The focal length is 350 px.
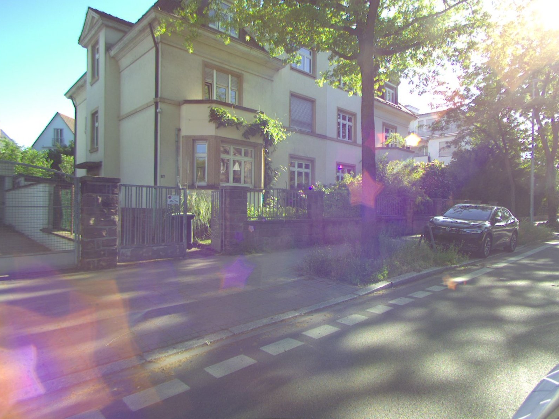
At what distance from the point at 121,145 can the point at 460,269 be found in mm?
14550

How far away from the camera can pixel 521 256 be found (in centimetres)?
1081

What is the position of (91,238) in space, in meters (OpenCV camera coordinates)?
(-3.75, 0.56, 6.86)

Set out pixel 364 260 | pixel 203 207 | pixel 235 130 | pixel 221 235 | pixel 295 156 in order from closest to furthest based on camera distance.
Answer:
1. pixel 364 260
2. pixel 221 235
3. pixel 203 207
4. pixel 235 130
5. pixel 295 156

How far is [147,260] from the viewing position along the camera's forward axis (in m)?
8.22

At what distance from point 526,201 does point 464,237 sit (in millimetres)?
26767

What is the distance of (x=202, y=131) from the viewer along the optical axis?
13241 mm

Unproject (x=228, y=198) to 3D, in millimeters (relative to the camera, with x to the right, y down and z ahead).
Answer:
(-1365, -285, 9260)

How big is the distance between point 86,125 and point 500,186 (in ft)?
90.2

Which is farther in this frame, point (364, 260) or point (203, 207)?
point (203, 207)

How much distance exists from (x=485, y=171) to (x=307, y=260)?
2634 cm

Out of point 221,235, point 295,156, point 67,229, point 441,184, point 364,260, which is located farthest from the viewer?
point 441,184

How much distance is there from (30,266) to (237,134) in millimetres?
9058

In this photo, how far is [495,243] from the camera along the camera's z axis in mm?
11121

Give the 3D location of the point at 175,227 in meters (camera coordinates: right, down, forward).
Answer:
(-2.51, 0.41, 8.36)

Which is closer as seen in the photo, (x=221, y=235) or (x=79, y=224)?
(x=79, y=224)

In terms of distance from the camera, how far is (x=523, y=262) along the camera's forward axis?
9.78 metres

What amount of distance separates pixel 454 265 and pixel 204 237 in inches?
292

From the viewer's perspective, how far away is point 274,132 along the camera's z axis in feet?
48.9

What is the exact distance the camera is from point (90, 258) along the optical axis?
6.86 metres

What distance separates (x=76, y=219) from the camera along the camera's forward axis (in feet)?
22.4

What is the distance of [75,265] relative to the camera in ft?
22.5

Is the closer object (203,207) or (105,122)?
(203,207)
